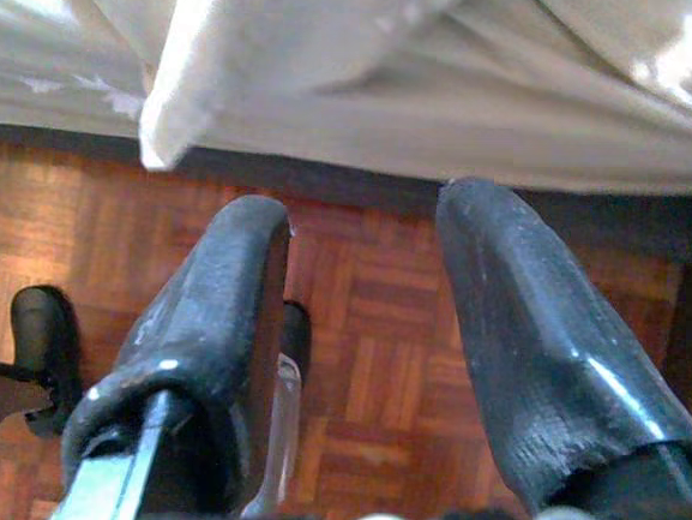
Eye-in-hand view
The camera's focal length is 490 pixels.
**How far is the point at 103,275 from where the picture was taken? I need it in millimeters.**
733 mm.

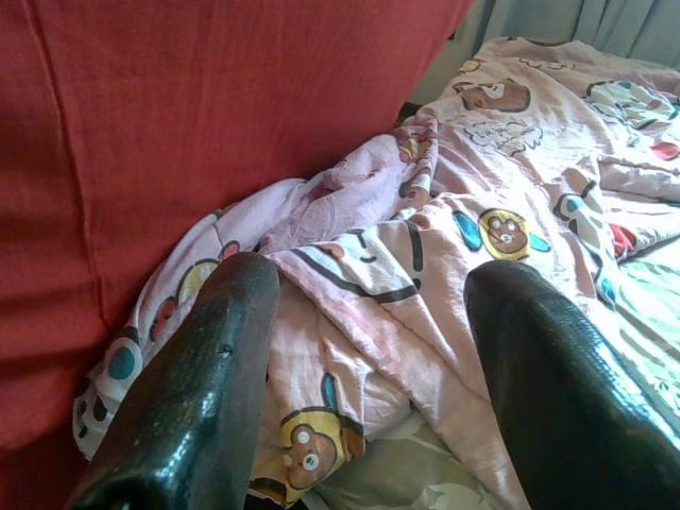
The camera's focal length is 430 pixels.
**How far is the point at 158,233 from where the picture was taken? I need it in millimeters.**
389 mm.

